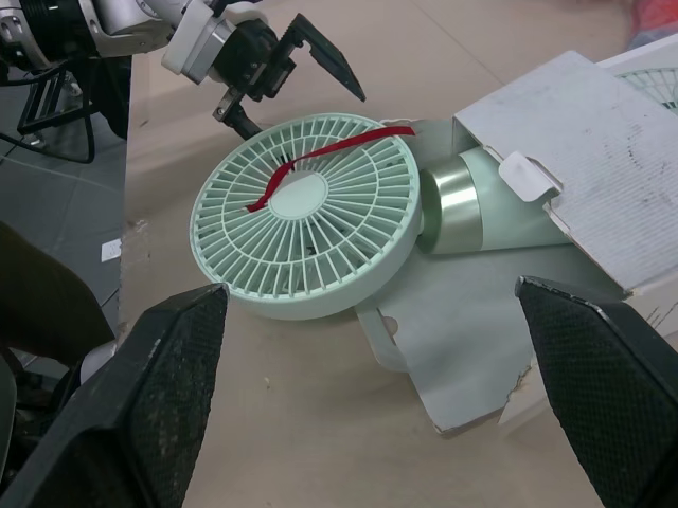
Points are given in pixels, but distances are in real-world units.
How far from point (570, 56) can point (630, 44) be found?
20.8cm

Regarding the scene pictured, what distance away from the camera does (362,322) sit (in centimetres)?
27.5

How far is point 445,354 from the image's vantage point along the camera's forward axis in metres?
0.252

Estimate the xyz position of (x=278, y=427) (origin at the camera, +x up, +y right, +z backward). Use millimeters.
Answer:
(-101, -36, -242)

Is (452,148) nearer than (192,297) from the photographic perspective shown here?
No

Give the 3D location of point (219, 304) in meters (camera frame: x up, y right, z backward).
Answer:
(-0.011, -0.027, -0.093)

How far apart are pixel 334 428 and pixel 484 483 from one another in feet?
0.274

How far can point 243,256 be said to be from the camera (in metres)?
0.237

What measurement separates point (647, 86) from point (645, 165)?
76 mm

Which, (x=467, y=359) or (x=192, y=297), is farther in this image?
(x=467, y=359)

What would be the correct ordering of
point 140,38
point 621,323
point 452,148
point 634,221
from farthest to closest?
point 140,38
point 452,148
point 634,221
point 621,323

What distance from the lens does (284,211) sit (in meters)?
0.248

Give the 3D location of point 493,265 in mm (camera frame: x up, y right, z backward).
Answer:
(-7, 103, -277)

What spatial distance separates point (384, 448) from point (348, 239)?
0.116 meters

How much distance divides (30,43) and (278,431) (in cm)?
32.5

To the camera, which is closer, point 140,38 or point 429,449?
point 429,449

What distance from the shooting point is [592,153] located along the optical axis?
0.714 feet

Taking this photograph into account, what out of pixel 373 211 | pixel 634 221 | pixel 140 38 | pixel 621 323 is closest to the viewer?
pixel 621 323

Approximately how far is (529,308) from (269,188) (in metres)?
0.191

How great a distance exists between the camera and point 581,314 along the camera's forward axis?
74 mm

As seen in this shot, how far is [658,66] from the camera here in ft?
0.841

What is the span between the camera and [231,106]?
0.313m

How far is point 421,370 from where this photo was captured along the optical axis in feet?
0.816
